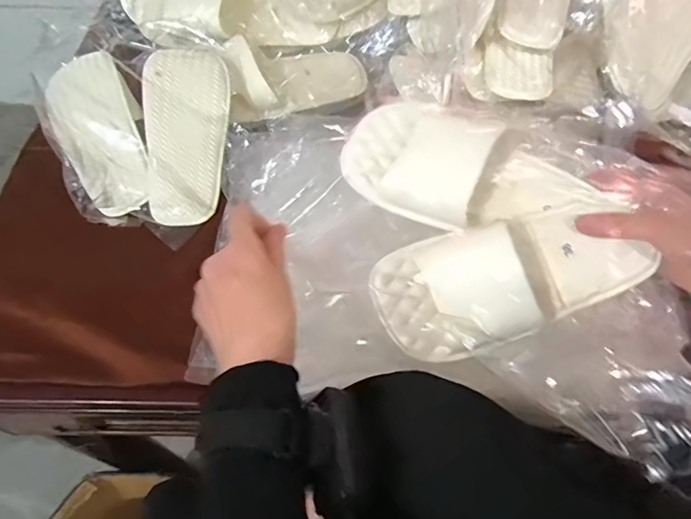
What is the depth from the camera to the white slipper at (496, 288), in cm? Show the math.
Opposite edges: (392, 340), (647, 243)
Real size parallel to the image plane ≈ 20.9 cm
Size in the image = √((647 − 392)² + (340 − 243)²) = 273 px
Focal length ≈ 480 px
Depth = focal length × real size / size in the image = 480 × 20.9 / 273 = 36.7 cm
